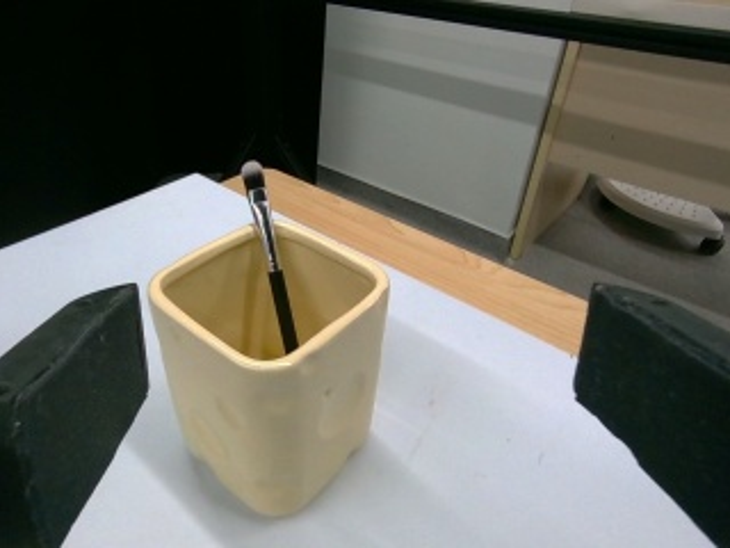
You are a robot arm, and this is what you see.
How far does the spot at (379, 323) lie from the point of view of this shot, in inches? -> 8.3 in
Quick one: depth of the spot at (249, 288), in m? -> 0.254 m
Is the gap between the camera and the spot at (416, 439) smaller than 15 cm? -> no
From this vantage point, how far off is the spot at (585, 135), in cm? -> 129.4 cm
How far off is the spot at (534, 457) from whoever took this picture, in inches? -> 10.8 in
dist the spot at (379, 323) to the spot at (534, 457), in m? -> 0.132 m
